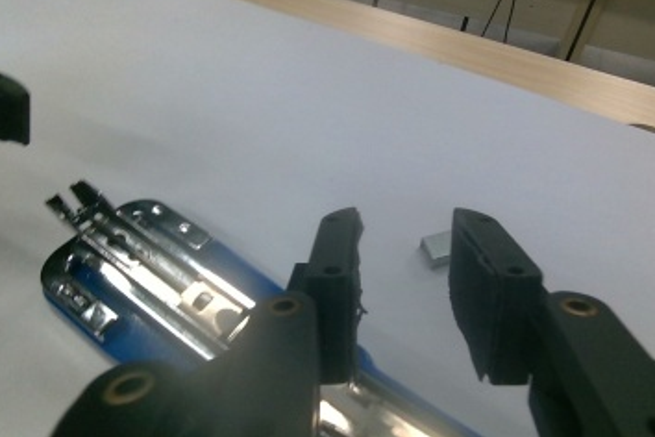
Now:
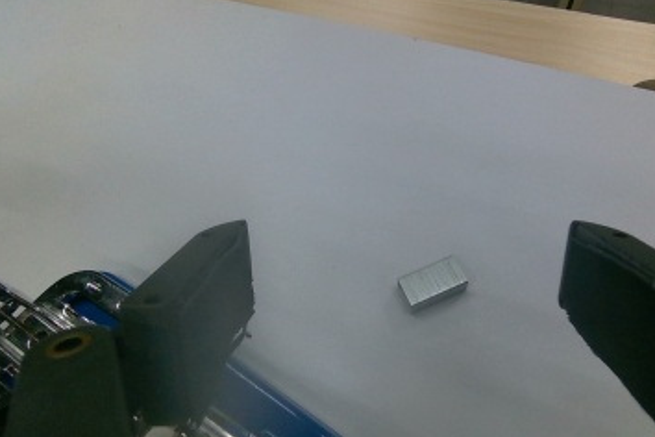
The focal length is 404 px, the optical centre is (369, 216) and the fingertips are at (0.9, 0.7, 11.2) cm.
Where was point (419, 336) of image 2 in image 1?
[435, 284]
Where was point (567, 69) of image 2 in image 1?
[570, 105]
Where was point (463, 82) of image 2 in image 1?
[479, 101]
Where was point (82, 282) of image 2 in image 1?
[148, 207]
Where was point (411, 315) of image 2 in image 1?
[430, 269]
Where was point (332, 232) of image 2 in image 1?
[366, 199]
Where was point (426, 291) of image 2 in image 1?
[444, 250]
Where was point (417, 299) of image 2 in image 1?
[438, 254]
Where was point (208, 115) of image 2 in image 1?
[255, 98]
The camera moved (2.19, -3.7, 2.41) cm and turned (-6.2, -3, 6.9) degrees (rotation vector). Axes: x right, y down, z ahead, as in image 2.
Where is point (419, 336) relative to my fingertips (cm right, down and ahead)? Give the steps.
In image 1: (435, 284)
Lens distortion: small
With the camera's turn undone = (435, 284) rotated by (6.2, 3, -6.9) degrees = (461, 231)
Disparity in y = 231 - 336 = -105 px
Pixels from centre = 231 - 216 = 15 px
Depth = (focal length * move down - pixels from centre * move ahead) / disparity = (404 * (-3.7) - 15 * 2.41) / (-105) = (-1494.8 - 36.15) / (-105) = -1530.95 / (-105) = 14.6 cm
Right of the camera = (x - centre x) * depth / focal length = (419 - 369) * 14.6 / 404 = 1.8 cm
Down from the camera = (y - centre y) * depth / focal length = (336 - 216) * 14.6 / 404 = 4.3 cm
Offset = (right, down, depth) - fingertips = (1.8, 4.3, 14.6) - (0.9, 0.7, 11.2) = (0.9, 3.6, 3.4) cm
Between the fingers? no
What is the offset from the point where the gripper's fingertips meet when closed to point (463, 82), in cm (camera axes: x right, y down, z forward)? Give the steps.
In image 1: (479, 101)
Lens distortion: small
With the camera's turn undone = (479, 101) rotated by (6.2, 3, -6.9) degrees = (489, 35)
Disparity in y = 35 - 82 = -47 px
Pixels from centre = 35 - 216 = -181 px
Depth = (focal length * move down - pixels from centre * move ahead) / disparity = (404 * (-3.7) - (-181) * 2.41) / (-47) = (-1494.8 - (-436.21)) / (-47) = -1058.59 / (-47) = 22.5 cm
Right of the camera = (x - centre x) * depth / focal length = (463 - 369) * 22.5 / 404 = 5.2 cm
Down from the camera = (y - centre y) * depth / focal length = (82 - 216) * 22.5 / 404 = -7.5 cm
Offset = (right, down, depth) - fingertips = (5.2, -7.5, 22.5) - (0.9, 0.7, 11.2) = (4.3, -8.2, 11.3) cm
Between the fingers? no
